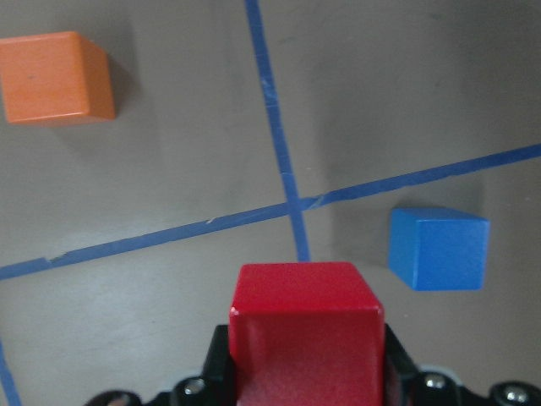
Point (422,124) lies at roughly 29.7 cm from the camera.
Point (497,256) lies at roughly 31.5 cm from the camera.
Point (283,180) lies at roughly 29.7 cm from the camera.
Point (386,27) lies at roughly 28.6 cm from the camera.
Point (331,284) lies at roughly 14.3 cm from the camera.
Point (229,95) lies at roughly 28.6 cm from the camera.
